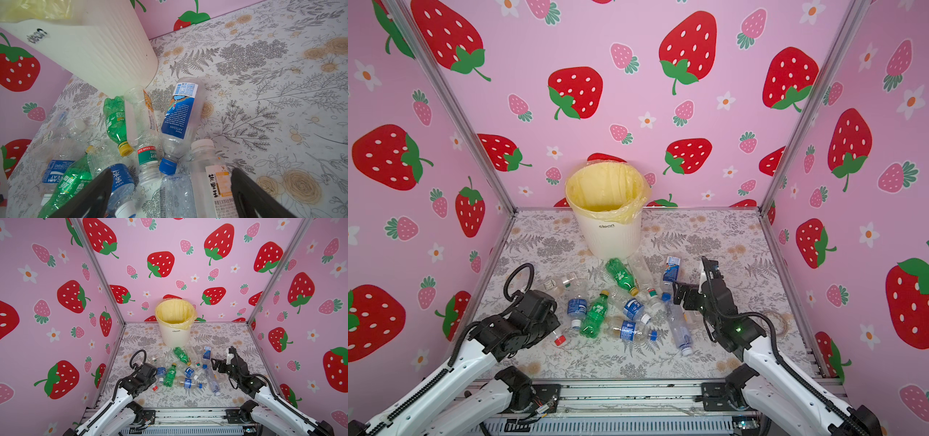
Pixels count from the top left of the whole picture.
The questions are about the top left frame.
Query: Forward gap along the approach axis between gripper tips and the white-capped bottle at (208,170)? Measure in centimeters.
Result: about 5.5cm
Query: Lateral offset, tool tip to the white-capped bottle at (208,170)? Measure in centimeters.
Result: right 5.5cm
